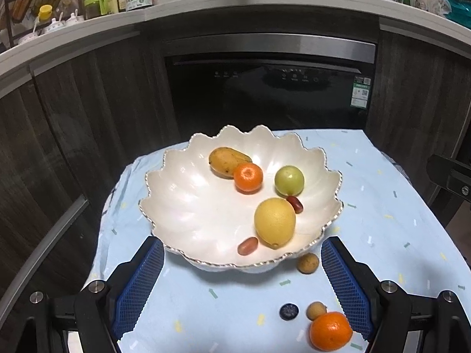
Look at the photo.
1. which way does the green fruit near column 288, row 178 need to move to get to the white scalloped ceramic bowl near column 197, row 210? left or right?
left
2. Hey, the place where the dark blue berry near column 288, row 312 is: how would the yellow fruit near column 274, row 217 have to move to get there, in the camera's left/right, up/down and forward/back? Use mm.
13 millimetres right; 100 millimetres down; 55 millimetres back
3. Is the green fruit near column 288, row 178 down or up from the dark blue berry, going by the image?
up
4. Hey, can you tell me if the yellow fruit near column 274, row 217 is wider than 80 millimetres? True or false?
false
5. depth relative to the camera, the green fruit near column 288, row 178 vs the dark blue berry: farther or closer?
farther
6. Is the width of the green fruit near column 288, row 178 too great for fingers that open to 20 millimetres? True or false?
true
